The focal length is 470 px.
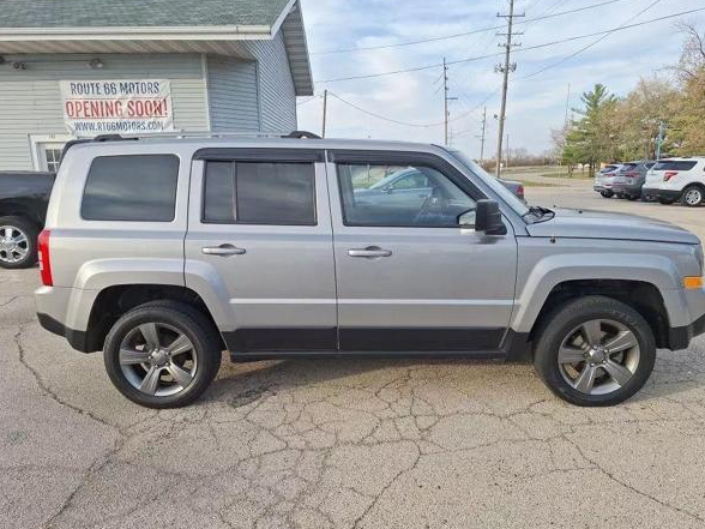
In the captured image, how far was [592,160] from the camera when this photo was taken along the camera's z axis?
180ft

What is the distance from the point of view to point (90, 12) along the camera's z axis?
1120 cm

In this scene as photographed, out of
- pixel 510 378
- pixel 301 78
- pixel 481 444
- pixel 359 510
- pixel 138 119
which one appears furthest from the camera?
pixel 301 78

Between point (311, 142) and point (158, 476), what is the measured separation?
2302 mm

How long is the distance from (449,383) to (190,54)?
10.6 meters

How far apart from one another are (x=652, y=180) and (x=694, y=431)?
18.7m

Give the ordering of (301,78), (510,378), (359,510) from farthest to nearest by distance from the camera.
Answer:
(301,78)
(510,378)
(359,510)

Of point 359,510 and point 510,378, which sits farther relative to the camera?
point 510,378

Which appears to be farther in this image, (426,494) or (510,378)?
(510,378)

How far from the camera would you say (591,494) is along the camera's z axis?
248 centimetres

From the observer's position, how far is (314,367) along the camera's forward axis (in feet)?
13.1

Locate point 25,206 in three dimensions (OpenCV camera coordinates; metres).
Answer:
(-5.31, -0.93, 7.71)

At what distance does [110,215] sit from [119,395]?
1.38 m

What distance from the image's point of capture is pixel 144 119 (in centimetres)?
1165

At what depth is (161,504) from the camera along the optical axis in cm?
243

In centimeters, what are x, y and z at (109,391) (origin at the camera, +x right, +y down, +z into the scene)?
(-187, 98, 364)

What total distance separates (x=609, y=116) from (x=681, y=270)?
56.6 meters

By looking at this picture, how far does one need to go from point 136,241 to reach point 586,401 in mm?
3291

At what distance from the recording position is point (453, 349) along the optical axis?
333cm

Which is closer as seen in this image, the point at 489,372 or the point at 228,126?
the point at 489,372

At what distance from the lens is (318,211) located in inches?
125

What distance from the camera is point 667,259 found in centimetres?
319

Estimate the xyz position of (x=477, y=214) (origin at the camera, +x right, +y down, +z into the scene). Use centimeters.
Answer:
(78, -31, 296)
